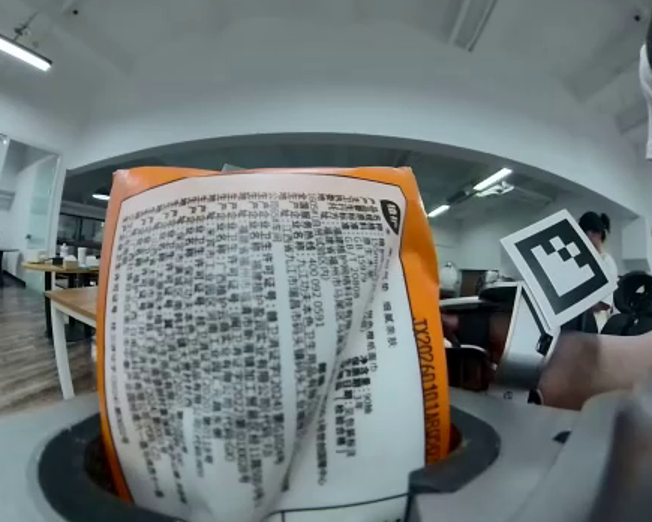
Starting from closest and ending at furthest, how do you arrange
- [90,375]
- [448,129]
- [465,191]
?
[90,375]
[448,129]
[465,191]

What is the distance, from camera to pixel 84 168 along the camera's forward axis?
6.703 ft

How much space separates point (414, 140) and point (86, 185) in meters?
6.563

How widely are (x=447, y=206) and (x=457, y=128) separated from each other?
4185mm

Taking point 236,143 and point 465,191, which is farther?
point 465,191

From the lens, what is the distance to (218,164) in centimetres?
520.6

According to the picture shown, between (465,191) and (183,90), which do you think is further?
(465,191)

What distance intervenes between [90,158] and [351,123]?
3.414 metres

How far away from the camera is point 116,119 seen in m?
1.953

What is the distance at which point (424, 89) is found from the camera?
1.741 m

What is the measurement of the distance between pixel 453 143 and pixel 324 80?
4.056 feet

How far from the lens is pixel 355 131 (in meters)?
1.758

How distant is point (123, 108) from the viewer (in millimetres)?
1946

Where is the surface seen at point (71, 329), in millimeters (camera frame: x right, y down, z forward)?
(-2668, 720, 1411)

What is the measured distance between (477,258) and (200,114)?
270.57 inches

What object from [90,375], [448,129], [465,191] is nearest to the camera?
[90,375]

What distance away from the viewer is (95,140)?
196.5 centimetres

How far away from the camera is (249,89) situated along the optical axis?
1.830 meters

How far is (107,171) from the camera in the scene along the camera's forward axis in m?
3.538

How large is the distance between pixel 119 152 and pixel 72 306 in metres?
2.529

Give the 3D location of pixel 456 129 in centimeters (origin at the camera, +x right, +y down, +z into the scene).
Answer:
(113.6, -109.8, 172.1)

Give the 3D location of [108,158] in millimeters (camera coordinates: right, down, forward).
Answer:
(-2678, -1390, 1934)
